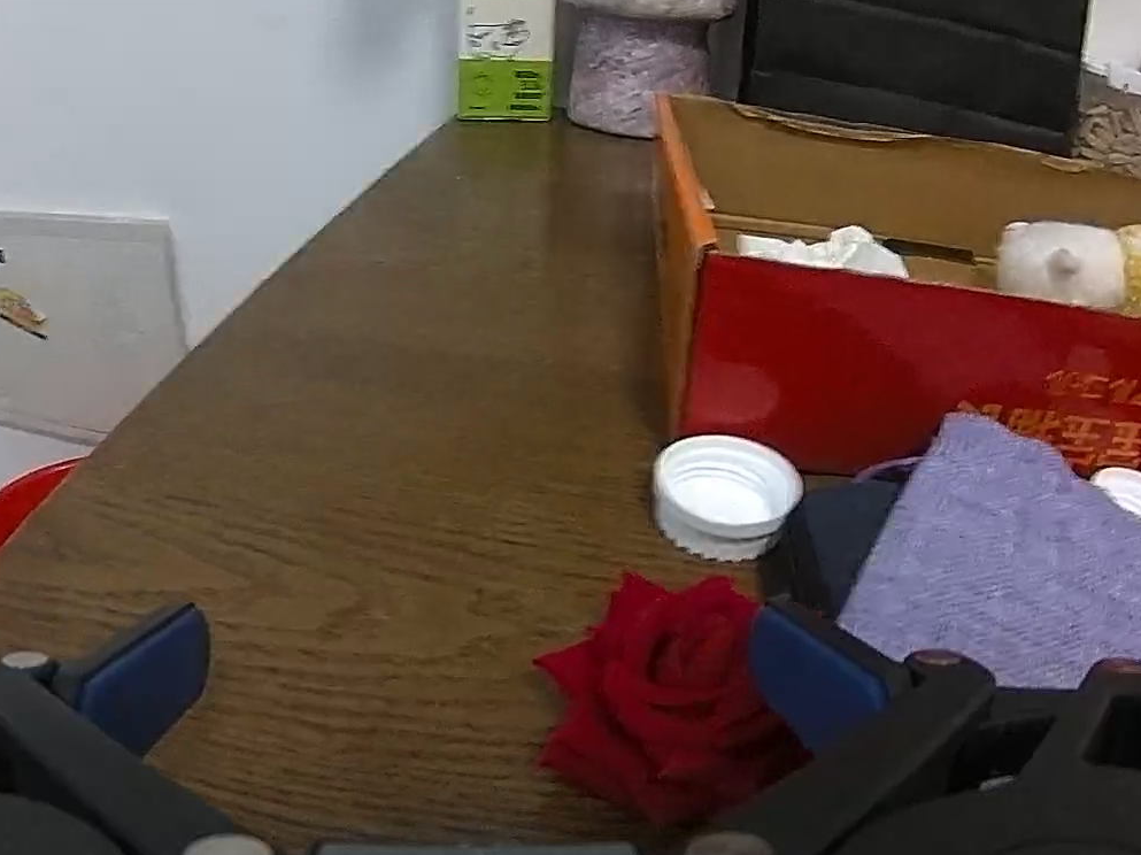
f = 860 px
- Once the picture is given a quarter turn to the left, is the purple knit pouch positioned lower or higher than the white lid?
- higher
- Which way should the camera pan to bring the purple knit pouch to the centre of the view, right or left?
- right
